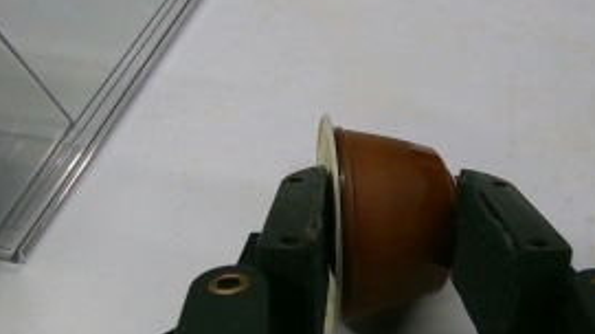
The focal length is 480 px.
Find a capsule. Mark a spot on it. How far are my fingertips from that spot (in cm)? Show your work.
Where the fingertips would meet: at (390, 221), depth ≈ 11.2 cm
Capsule: at (387, 229), depth ≈ 9.4 cm
Forward = object depth - fingertip depth = 9.4 - 11.2 = -1.8 cm
Right of the fingertips ≈ -0.2 cm
Down from the fingertips ≈ 0.1 cm
Straight-line distance = √(forward² + right² + down²) = √((-1.8)² + (-0.2)² + 0.1²) = 1.8 cm
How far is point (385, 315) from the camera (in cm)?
13.8
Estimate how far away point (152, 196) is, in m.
0.17
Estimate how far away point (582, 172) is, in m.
0.16
